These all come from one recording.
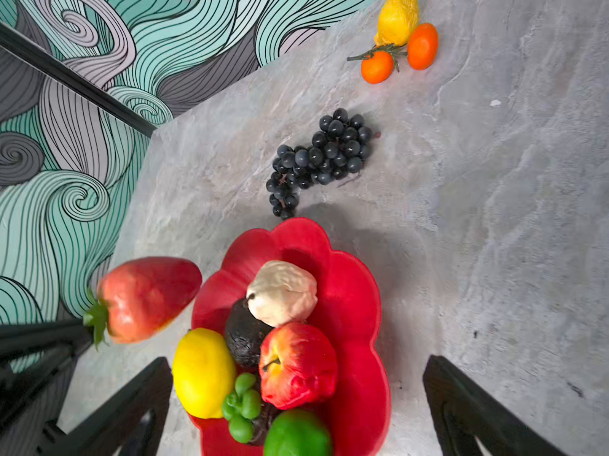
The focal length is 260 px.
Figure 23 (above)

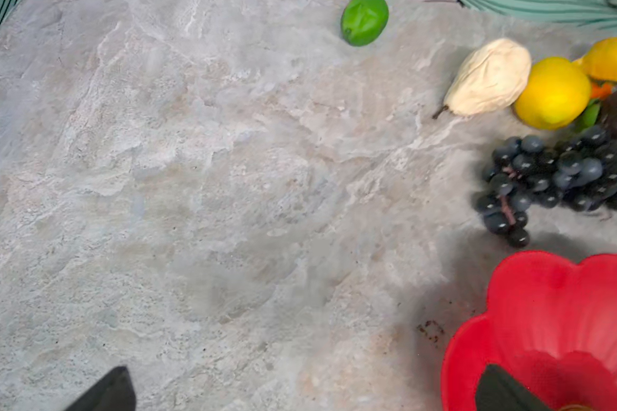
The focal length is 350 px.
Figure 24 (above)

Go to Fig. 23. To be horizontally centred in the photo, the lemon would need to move right.
